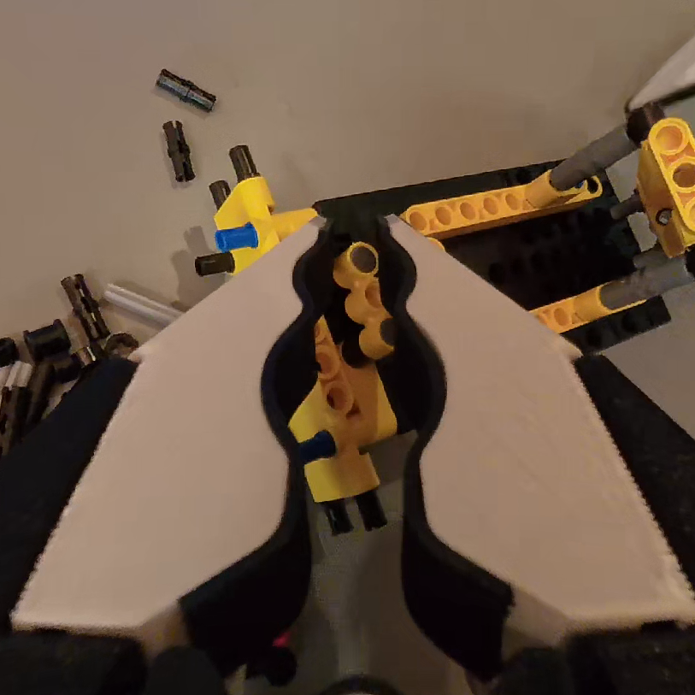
<question>Less than 8 centimeters from the camera: is that where the yellow three-hole beam near [686, 185] is?</question>
<answer>no</answer>
<question>Tell me the distance from the viewpoint to the point at [606, 608]. I need it in cm. Round it.</question>
<answer>7 centimeters</answer>
<question>In the actual world, the yellow three-hole beam near [686, 185] is how far from the point at [158, 499]? I need it in cm. Round it.</question>
<answer>12 centimeters</answer>
<question>Along the viewing direction, how far away is the point at [158, 499]? I need it in cm. Round it.</question>
<answer>8 centimeters</answer>
<question>Next: the point at [203, 462] or the point at [428, 122], which is closer to the camera?</question>
<answer>the point at [203, 462]</answer>
<question>Which is nearer to the camera, would you say: the point at [625, 149] or the point at [475, 642]?</question>
<answer>the point at [475, 642]</answer>
<question>I'd like the distance from the camera to the point at [197, 609]. I need it in cm. Round it.</question>
<answer>7 centimeters</answer>
